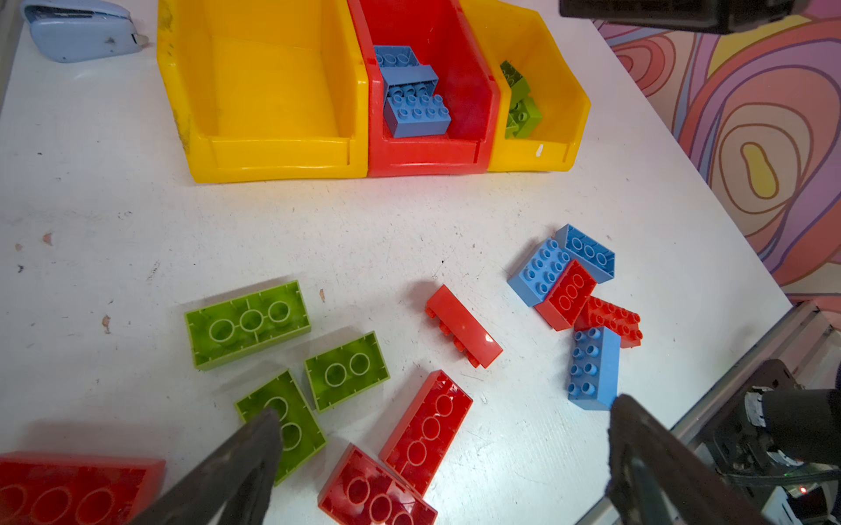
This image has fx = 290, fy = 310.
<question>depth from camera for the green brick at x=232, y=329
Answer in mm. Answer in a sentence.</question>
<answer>The green brick at x=232, y=329 lies at roughly 180 mm from the camera.</answer>
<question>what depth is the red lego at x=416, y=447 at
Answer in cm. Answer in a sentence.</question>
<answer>The red lego at x=416, y=447 appears at a camera distance of 18.9 cm.</answer>
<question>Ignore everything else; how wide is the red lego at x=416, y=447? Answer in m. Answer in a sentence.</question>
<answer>A gripper closing on the red lego at x=416, y=447 needs an opening of about 0.035 m.</answer>
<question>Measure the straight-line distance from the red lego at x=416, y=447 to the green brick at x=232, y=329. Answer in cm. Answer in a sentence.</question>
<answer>The estimated distance from the green brick at x=232, y=329 to the red lego at x=416, y=447 is 13.4 cm.</answer>
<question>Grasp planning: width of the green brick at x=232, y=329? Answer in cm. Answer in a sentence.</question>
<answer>The width across the green brick at x=232, y=329 works out to 3.4 cm.</answer>
